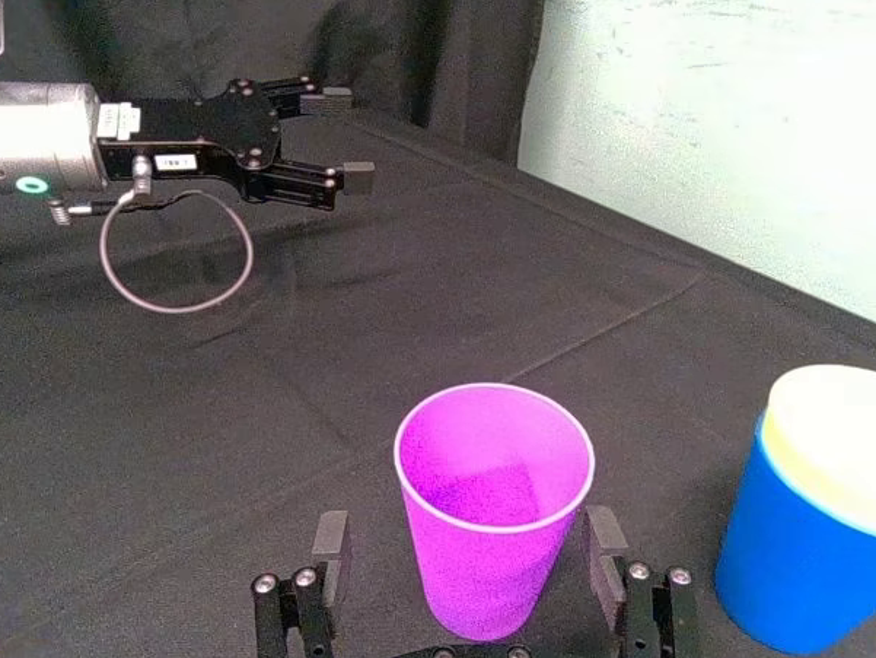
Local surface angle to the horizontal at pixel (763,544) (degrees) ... 83
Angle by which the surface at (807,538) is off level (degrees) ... 84
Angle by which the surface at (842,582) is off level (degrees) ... 84
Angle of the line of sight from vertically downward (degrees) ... 55
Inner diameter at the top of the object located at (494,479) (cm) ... 6.0
